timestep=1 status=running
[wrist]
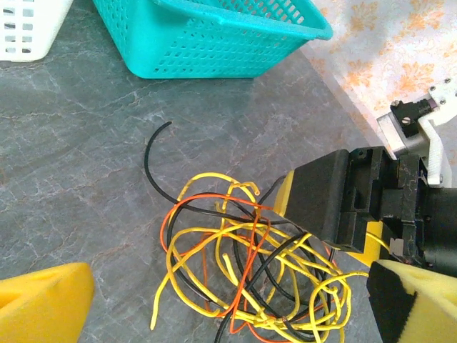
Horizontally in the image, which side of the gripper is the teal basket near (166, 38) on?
left
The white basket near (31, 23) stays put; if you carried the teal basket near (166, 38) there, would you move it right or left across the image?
left
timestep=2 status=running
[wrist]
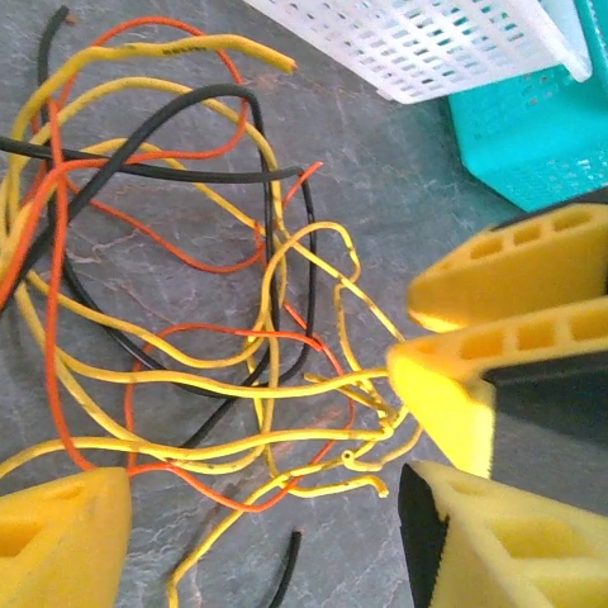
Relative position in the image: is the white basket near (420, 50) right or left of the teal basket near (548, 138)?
left
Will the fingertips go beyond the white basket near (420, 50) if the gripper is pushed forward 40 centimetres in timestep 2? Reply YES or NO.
YES
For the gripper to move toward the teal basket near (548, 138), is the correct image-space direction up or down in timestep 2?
up
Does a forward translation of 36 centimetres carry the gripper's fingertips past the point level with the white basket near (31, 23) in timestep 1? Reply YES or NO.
YES
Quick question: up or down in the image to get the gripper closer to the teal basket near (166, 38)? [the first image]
up
